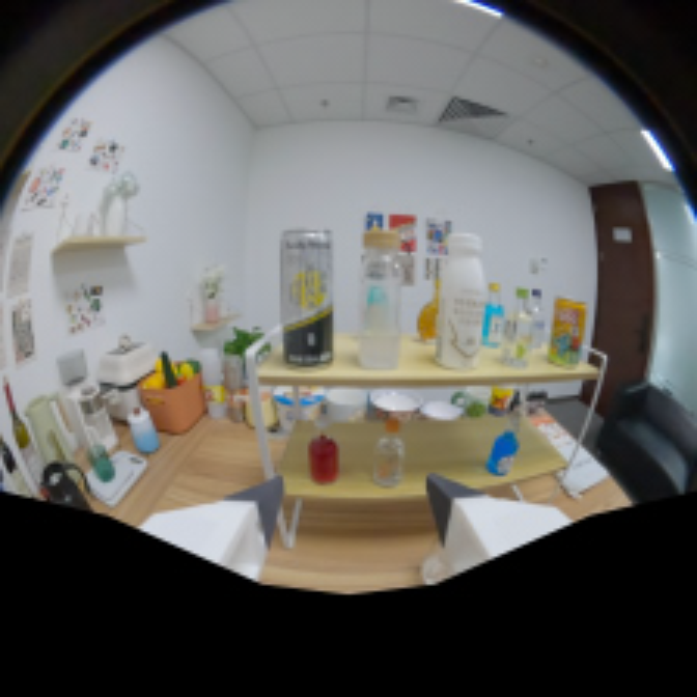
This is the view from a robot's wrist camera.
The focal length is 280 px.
Tell me if the blue bottle near [502, 452] is beyond 700 mm from the camera.
(A) No
(B) Yes
(A) No
The small red bottle near [322, 458] or the white bottle near [462, 303]: which one is nearer the camera?
(A) the small red bottle
(B) the white bottle
(B) the white bottle
Which is farther from the spot the photo was taken from, the orange pot near [175, 402] or the yellow box near [567, 331]?
(A) the orange pot
(B) the yellow box
(A) the orange pot
